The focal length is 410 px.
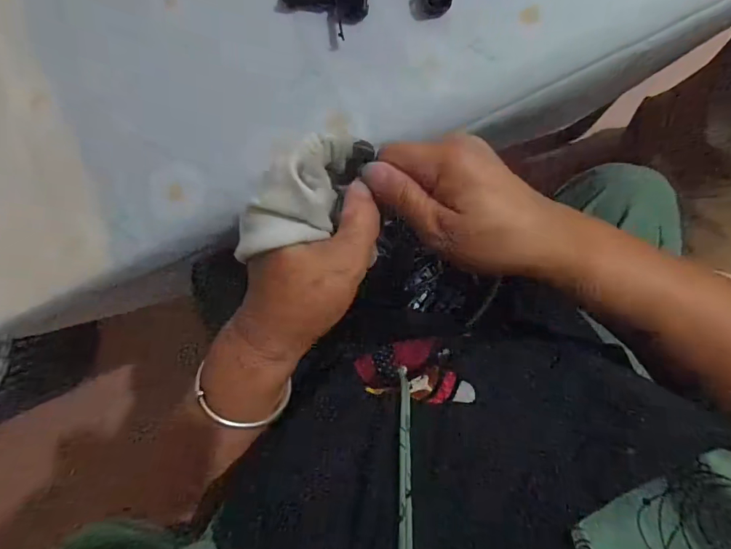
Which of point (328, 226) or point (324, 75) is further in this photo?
point (324, 75)

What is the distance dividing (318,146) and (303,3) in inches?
7.11

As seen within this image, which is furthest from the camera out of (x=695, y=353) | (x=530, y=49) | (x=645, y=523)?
(x=530, y=49)

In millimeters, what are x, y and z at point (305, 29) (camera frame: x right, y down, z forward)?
(-48, -199, 319)

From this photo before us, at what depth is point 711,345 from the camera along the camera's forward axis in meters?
0.209

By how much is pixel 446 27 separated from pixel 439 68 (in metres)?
0.035

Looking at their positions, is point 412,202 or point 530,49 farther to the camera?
point 530,49

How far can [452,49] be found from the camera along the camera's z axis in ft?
0.993

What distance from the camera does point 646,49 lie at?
1.028ft

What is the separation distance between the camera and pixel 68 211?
31.6 centimetres

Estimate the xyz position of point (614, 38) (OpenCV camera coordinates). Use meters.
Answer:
(0.196, -0.186, 0.303)

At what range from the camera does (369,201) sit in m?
0.227

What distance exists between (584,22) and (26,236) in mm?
457

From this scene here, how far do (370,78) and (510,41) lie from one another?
0.369ft

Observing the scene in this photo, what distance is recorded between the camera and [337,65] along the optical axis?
0.313 metres

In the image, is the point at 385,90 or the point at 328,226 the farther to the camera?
the point at 385,90

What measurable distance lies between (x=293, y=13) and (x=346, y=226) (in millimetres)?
215

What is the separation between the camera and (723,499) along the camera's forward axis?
153 mm

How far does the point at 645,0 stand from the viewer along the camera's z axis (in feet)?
1.000

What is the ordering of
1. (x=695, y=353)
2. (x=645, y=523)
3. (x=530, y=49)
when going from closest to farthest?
(x=645, y=523)
(x=695, y=353)
(x=530, y=49)

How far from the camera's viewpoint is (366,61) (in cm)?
31.1

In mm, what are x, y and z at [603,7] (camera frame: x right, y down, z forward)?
(188, -211, 303)
